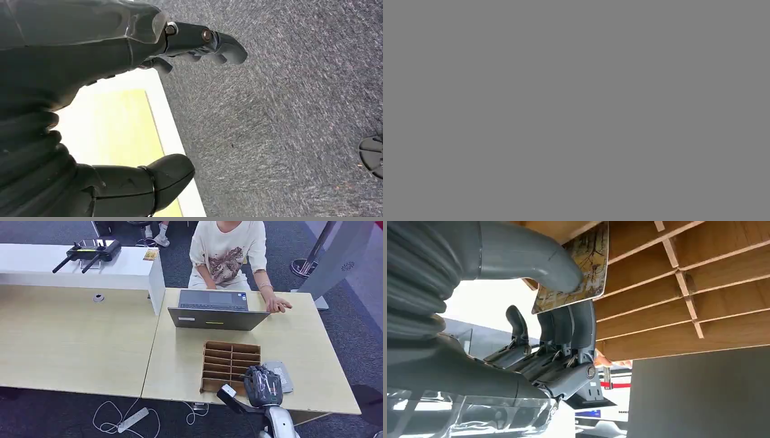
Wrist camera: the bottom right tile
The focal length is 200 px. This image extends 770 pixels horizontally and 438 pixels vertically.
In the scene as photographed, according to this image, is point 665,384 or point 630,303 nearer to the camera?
point 630,303

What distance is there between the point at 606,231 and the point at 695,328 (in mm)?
104

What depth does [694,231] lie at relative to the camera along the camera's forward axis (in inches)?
4.70

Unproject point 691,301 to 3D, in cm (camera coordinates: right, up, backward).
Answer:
(8.3, 2.1, -14.2)

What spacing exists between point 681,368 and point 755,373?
2.88 inches

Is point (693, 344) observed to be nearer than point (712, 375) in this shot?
Yes

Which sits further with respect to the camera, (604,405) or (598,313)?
(604,405)

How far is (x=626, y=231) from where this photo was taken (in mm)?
119

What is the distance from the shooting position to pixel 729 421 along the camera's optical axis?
20.3 centimetres

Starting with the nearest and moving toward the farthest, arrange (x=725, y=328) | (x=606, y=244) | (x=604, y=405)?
(x=606, y=244), (x=725, y=328), (x=604, y=405)

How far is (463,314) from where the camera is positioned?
1.387 ft

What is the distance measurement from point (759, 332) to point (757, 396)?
0.097 m

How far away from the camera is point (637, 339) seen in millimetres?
204

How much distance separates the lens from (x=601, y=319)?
0.179 m

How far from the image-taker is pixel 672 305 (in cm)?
16.4

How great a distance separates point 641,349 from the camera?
0.656 ft

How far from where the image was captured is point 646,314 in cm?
17.6

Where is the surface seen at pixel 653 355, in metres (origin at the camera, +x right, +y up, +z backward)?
(0.073, -0.024, -0.192)

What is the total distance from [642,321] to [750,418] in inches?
5.97

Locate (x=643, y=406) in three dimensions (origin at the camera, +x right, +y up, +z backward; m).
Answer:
(0.087, -0.102, -0.264)

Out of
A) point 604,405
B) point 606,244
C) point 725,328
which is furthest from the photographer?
point 604,405

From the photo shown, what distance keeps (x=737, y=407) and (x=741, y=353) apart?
0.210ft

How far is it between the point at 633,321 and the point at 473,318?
1.270ft
